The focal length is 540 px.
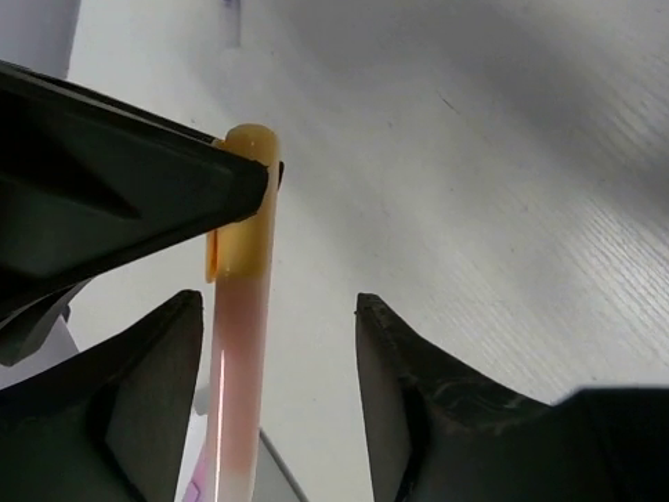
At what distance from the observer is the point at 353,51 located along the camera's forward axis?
0.29 meters

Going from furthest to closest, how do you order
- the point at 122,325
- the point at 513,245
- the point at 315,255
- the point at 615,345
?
the point at 122,325, the point at 315,255, the point at 513,245, the point at 615,345

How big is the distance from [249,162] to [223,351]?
0.05 metres

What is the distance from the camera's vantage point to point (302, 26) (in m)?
0.31

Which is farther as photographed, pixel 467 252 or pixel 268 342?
pixel 268 342

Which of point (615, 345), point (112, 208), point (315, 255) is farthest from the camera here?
point (315, 255)

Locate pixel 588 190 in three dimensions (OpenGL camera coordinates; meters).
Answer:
(0.104, 0.025, -0.230)

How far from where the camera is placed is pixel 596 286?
23.6 centimetres

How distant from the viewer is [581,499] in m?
0.04

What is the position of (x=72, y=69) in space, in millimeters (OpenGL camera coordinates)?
(-257, 178, -510)

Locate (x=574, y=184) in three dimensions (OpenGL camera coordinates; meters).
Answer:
(0.100, 0.028, -0.232)

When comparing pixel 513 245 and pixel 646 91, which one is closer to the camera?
pixel 646 91

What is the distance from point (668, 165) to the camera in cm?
20.9

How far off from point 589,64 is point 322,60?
0.465 feet

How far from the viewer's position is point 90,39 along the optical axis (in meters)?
0.47

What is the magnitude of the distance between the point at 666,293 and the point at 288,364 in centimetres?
23.9

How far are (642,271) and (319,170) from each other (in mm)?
175

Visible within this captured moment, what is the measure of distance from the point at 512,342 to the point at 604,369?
41mm

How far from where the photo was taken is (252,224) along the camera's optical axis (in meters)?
0.14

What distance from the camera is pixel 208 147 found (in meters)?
0.14

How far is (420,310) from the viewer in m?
0.30

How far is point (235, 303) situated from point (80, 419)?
81mm
